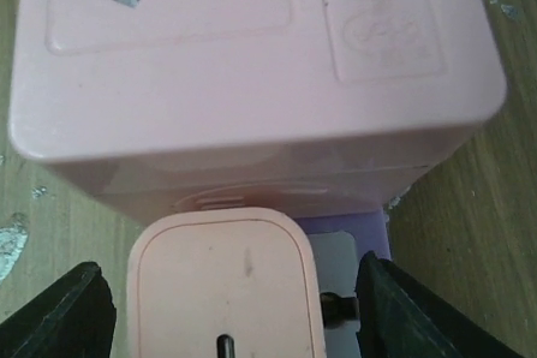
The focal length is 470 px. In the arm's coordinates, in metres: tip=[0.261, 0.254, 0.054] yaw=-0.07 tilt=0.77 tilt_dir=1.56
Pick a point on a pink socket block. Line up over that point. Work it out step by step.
Pink socket block: at (252, 28)
Spot straight below the gripper: (234, 288)
Error right in the picture ≈ 0.006 m
Error up in the picture ≈ 0.030 m
Picture right, in the arm's axes = (cos(yaw), sin(yaw)) = (cos(-0.07), sin(-0.07)) = (0.998, -0.070)
Picture up, in the arm's axes = (-sin(yaw), cos(yaw)) = (0.070, 0.998)
Move = error right × picture right + error up × picture up = 0.006 × (0.998, -0.070) + 0.030 × (0.070, 0.998) = (0.008, 0.030) m
New position = tip + move = (0.261, 0.254) + (0.008, 0.030) = (0.269, 0.284) m
Length of the move = √(0.008² + 0.030²) = 0.031 m
Already lined up (within 0.02 m)? 0.031 ≥ 0.02, so no
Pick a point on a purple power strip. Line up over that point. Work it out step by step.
Purple power strip: at (368, 226)
Spot straight below the gripper: (234, 288)
Error right in the picture ≈ 0.030 m
Error up in the picture ≈ 0.013 m
Picture right, in the arm's axes = (cos(yaw), sin(yaw)) = (cos(-0.07), sin(-0.07)) = (0.998, -0.070)
Picture up, in the arm's axes = (-sin(yaw), cos(yaw)) = (0.070, 0.998)
Move = error right × picture right + error up × picture up = 0.030 × (0.998, -0.070) + 0.013 × (0.070, 0.998) = (0.031, 0.011) m
New position = tip + move = (0.261, 0.254) + (0.031, 0.011) = (0.292, 0.265) m
Length of the move = √(0.031² + 0.011²) = 0.033 m
Already lined up (within 0.02 m)? 0.033 ≥ 0.02, so no
